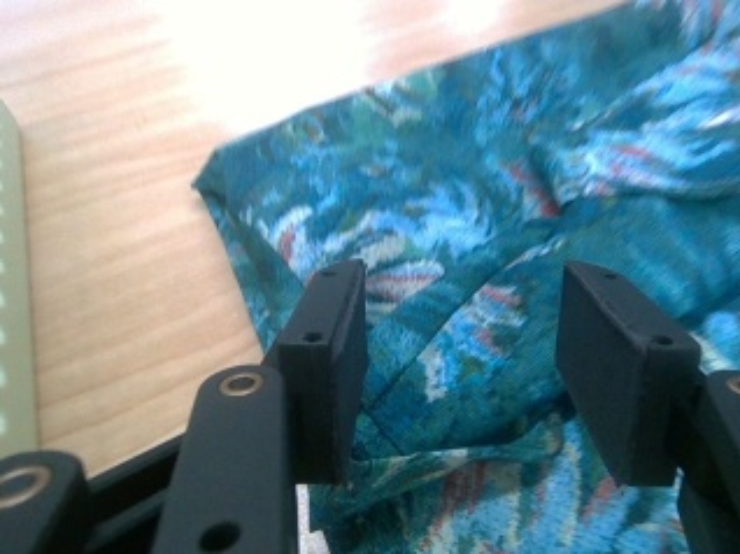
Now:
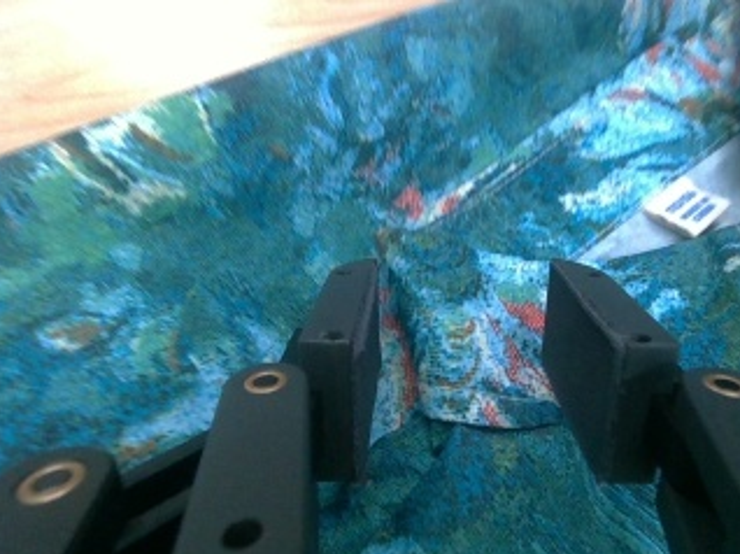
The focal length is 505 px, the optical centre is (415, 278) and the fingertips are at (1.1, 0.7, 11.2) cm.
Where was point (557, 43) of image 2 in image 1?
[636, 43]
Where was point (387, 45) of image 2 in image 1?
[529, 43]
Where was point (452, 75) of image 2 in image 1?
[568, 61]
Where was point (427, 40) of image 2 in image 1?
[553, 41]
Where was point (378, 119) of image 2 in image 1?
[523, 85]
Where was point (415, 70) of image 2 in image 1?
[546, 58]
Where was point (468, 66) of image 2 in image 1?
[578, 56]
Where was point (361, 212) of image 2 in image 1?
[513, 136]
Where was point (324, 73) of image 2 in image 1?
[494, 58]
